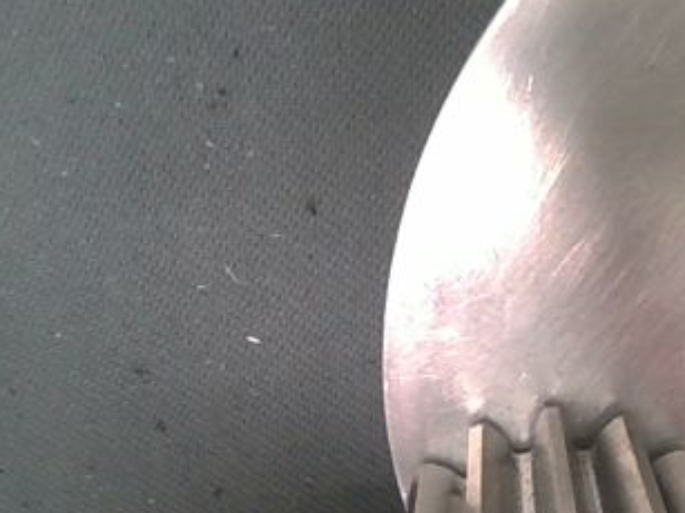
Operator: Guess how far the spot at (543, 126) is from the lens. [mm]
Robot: 93 millimeters
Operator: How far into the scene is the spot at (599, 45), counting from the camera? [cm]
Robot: 9.0 centimeters
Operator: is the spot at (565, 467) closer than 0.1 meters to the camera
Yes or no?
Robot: Yes
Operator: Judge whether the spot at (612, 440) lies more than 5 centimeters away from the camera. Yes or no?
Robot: Yes
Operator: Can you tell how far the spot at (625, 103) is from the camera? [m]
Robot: 0.091 meters
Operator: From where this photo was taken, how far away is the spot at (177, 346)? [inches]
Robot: 4.4 inches
